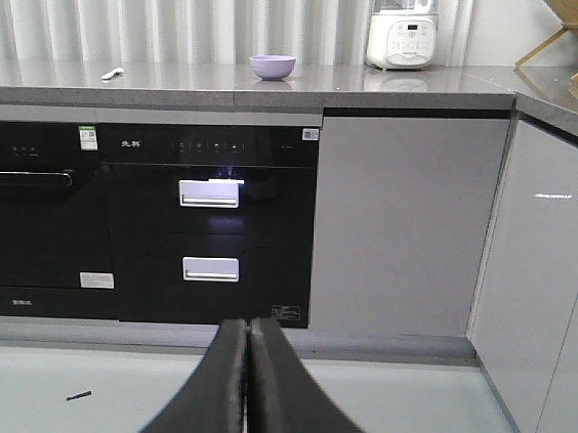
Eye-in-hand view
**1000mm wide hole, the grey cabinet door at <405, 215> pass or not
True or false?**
True.

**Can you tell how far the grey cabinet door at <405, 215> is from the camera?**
138.0cm.

